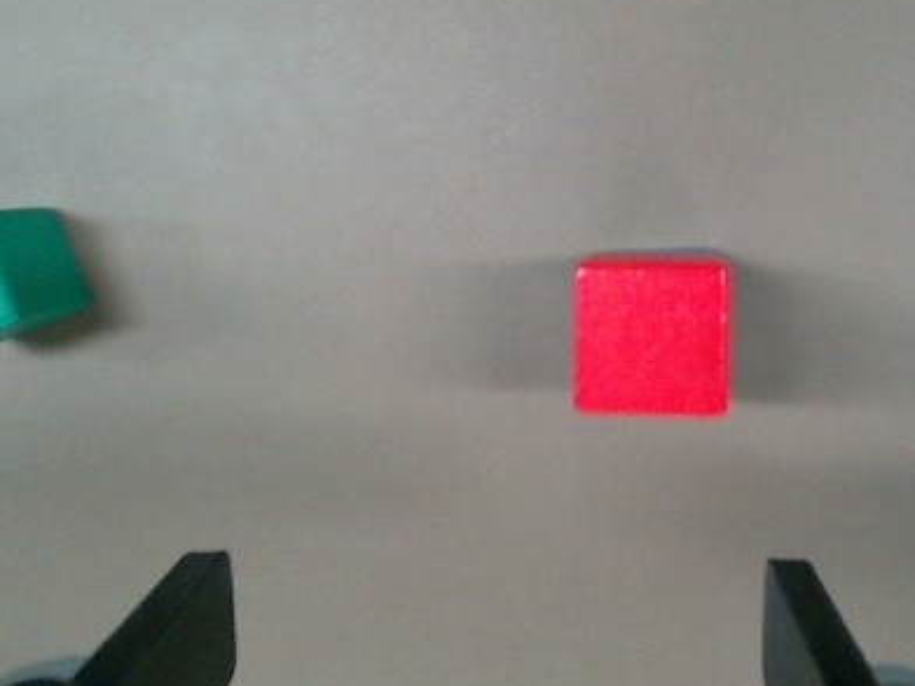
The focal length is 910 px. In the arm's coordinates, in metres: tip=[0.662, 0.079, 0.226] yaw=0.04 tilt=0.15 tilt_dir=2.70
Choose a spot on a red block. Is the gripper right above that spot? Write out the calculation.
Red block: at (647, 312)
Going straight down, the gripper lands at: (589, 409)
Offset right in the image ≈ 0.019 m
Offset up in the image ≈ 0.032 m
Image right, in the arm's axes = (cos(yaw), sin(yaw)) = (cos(0.04), sin(0.04)) = (0.999, 0.040)
Image up, in the arm's axes = (-sin(yaw), cos(yaw)) = (-0.040, 0.999)
Move = offset right × image right + offset up × image up = 0.019 × (0.999, 0.040) + 0.032 × (-0.040, 0.999) = (0.018, 0.033) m
New position = tip + move = (0.662, 0.079) + (0.018, 0.033) = (0.680, 0.112) m
Length of the move = √(0.018² + 0.033²) = 0.038 m
Lined up (within 0.02 m)? 0.038 ≥ 0.02, so no
